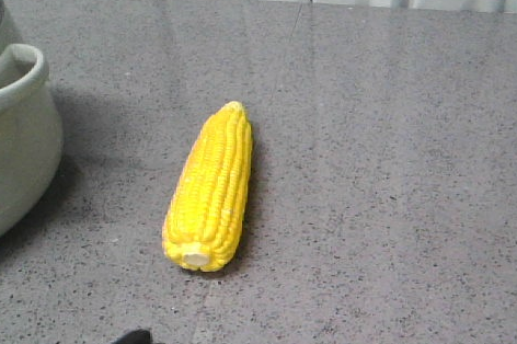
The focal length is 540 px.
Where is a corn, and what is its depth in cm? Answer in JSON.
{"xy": [202, 229], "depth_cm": 34.8}
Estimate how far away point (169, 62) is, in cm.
58.0
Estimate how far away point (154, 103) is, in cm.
52.5
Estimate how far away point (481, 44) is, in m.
0.622
